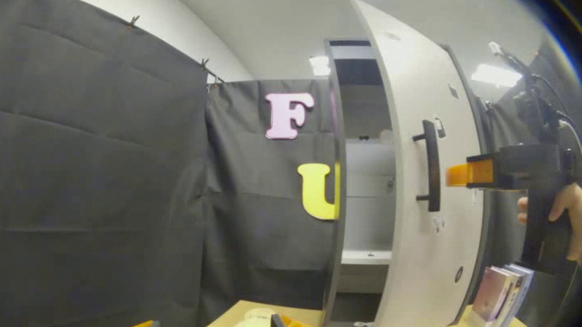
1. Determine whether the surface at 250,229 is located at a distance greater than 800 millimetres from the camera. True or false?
True
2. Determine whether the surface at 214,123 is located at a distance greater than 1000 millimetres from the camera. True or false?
True
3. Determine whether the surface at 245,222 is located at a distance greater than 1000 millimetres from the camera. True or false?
True
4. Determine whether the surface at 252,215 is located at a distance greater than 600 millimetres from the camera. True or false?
True
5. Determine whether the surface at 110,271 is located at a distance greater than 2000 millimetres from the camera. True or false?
False
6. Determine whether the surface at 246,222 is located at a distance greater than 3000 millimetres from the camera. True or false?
False
